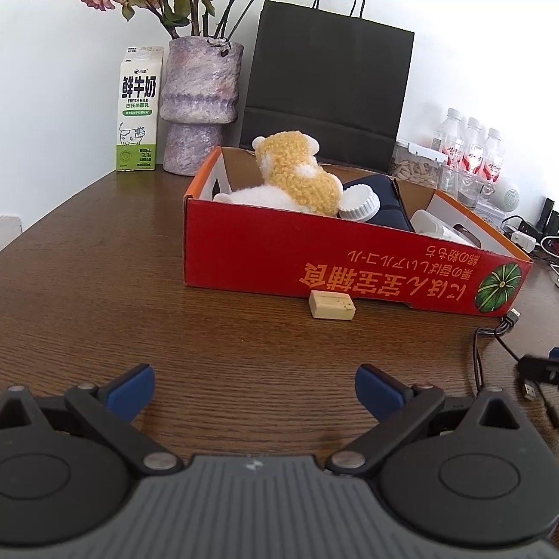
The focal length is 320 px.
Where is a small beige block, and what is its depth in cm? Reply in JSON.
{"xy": [332, 304], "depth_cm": 22.9}
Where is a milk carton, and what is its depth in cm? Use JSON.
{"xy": [138, 107], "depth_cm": 46.0}
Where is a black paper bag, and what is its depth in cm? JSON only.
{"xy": [326, 81], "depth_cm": 42.5}
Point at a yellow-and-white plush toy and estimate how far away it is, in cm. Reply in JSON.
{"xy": [301, 181], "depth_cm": 26.1}
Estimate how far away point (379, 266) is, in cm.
23.1
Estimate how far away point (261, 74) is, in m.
0.424
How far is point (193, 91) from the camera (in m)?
0.422
